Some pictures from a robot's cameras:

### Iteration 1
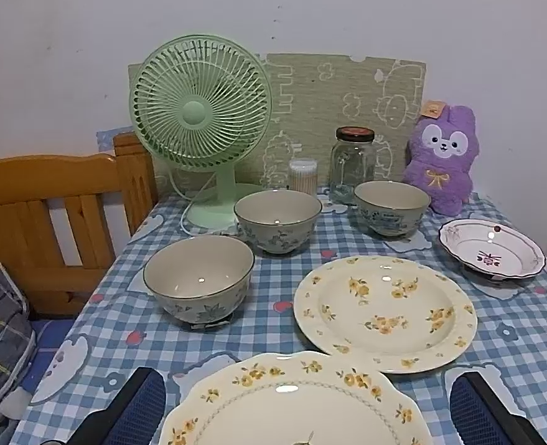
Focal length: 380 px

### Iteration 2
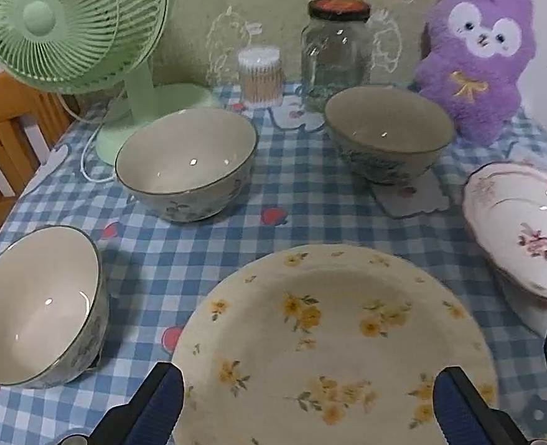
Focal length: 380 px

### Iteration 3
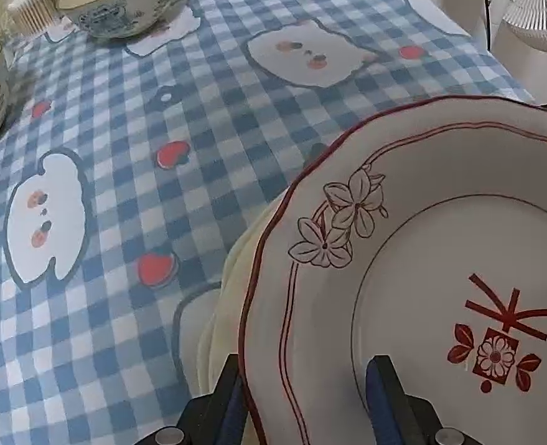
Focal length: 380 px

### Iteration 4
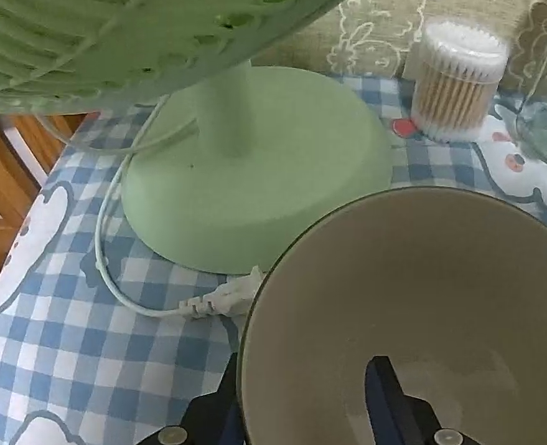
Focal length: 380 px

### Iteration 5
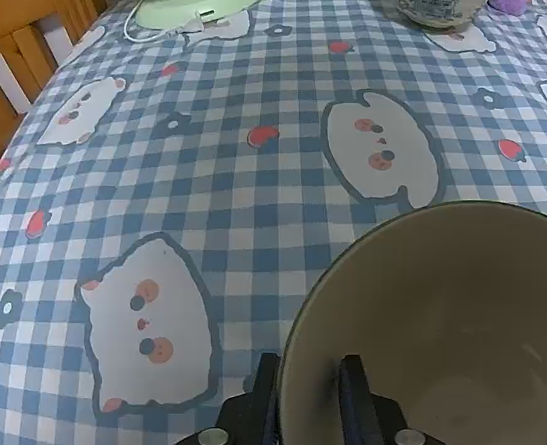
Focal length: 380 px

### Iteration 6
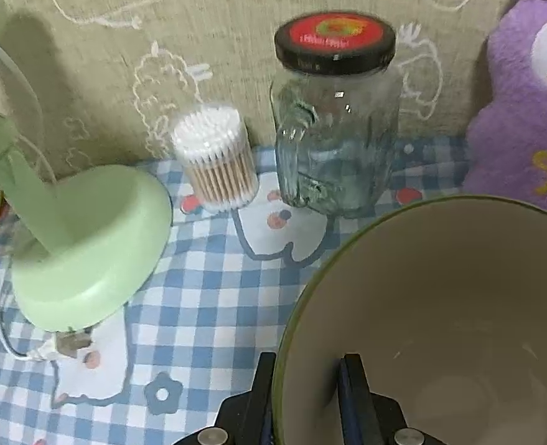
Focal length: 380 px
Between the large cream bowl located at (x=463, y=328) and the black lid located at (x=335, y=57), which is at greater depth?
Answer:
the black lid
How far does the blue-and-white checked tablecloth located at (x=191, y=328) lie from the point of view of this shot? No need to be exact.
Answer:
25 cm
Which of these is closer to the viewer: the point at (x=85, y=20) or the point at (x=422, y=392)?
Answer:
the point at (x=422, y=392)
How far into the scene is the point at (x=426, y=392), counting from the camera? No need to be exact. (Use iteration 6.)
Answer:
13 cm
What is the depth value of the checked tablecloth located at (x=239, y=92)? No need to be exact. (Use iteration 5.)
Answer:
30 cm
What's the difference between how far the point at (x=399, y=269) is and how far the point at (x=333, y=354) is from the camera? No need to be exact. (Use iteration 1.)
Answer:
13 cm
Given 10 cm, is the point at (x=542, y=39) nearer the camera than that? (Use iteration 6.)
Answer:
nope
